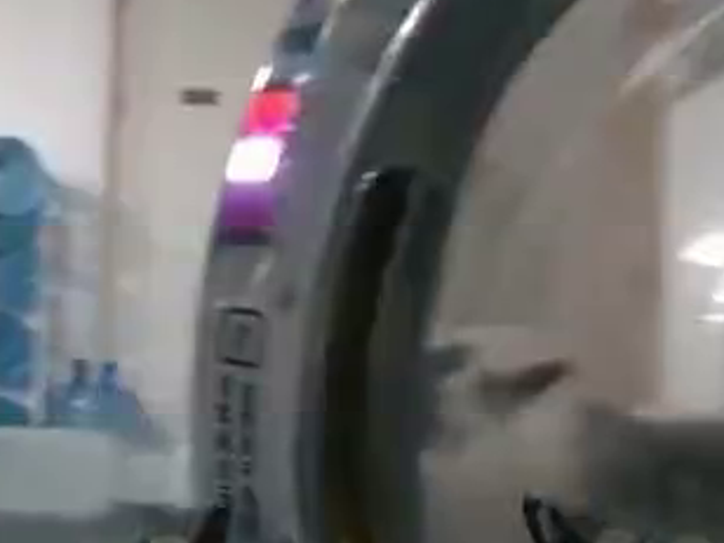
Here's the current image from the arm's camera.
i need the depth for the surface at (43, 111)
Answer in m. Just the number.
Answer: 3.76
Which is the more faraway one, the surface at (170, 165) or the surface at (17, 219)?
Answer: surface at (170, 165)
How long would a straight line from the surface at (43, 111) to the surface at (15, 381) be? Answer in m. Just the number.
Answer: 1.33
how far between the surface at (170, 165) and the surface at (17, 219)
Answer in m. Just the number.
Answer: 0.83
